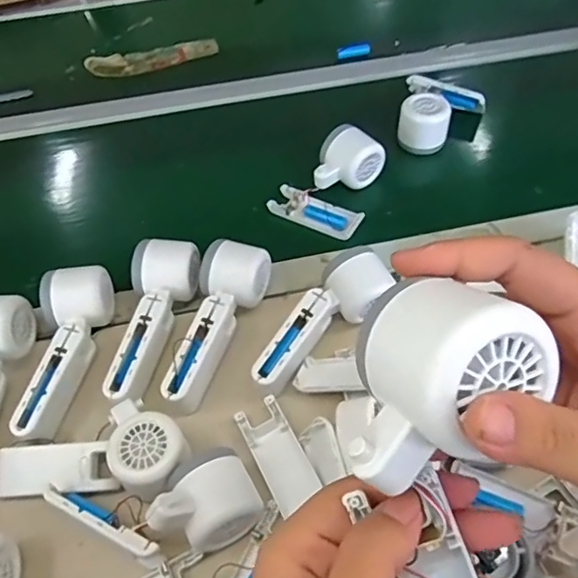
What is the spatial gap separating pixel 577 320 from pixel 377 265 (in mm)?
318

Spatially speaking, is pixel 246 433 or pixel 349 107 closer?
pixel 246 433

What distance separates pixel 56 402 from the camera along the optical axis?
0.477m

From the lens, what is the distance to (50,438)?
467 millimetres

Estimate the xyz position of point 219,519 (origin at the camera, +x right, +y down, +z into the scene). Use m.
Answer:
(-0.050, 0.164, 0.391)

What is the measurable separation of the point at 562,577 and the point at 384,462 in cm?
27.3

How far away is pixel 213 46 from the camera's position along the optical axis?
0.844 meters

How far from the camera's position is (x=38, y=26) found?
893 millimetres

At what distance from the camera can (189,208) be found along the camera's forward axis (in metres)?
1.228

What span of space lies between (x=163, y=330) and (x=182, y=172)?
0.755m

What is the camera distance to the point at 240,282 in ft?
1.684

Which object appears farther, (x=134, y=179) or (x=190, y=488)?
(x=134, y=179)

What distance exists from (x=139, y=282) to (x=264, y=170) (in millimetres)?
657

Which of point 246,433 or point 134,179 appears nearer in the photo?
point 246,433

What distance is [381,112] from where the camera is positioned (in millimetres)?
953

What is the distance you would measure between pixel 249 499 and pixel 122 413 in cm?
12.9

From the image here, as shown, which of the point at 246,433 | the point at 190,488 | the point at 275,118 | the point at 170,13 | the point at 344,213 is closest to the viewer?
the point at 190,488

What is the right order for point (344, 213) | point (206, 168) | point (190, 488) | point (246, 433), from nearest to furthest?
point (190, 488)
point (246, 433)
point (344, 213)
point (206, 168)

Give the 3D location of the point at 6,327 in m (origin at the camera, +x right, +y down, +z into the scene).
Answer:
(-0.249, 0.034, 0.482)

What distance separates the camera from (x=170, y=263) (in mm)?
521

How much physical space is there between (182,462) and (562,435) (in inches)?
12.50

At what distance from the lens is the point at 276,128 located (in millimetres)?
1068

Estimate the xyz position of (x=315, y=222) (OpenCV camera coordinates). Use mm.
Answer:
(30, -75, 612)
